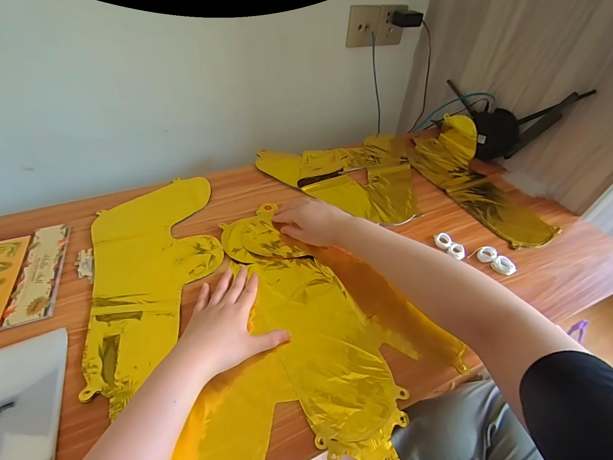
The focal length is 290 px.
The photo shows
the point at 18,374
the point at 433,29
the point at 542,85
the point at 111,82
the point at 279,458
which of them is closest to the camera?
the point at 279,458

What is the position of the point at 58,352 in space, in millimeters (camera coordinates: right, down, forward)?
(-314, 155, 365)

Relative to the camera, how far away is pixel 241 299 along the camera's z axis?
40.7cm

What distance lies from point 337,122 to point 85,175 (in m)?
0.86

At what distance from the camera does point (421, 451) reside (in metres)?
0.48

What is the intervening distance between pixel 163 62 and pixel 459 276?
1163mm

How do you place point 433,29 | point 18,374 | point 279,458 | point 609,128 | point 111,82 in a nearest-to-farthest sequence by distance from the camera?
point 279,458, point 18,374, point 609,128, point 433,29, point 111,82

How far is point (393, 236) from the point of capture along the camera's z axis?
0.40 meters

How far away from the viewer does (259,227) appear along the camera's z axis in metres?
0.54

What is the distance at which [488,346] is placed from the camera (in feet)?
1.02

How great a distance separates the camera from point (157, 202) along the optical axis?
0.56 meters

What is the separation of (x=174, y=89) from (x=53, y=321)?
949 mm

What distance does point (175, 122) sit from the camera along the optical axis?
3.654 feet

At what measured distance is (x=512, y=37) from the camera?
59.6 centimetres

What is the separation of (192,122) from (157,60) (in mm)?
224

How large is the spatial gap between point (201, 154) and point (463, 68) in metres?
0.94

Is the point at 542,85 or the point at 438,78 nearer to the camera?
the point at 542,85

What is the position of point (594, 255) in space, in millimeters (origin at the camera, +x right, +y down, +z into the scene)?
(495, 43, 484)

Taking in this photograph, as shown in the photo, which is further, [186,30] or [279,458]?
[186,30]

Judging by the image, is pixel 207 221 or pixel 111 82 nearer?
pixel 207 221

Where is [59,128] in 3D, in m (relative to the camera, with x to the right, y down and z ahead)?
(-0.759, -0.312, 0.889)

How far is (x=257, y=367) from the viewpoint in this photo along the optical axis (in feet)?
1.21

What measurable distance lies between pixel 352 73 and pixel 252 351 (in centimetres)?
78.2
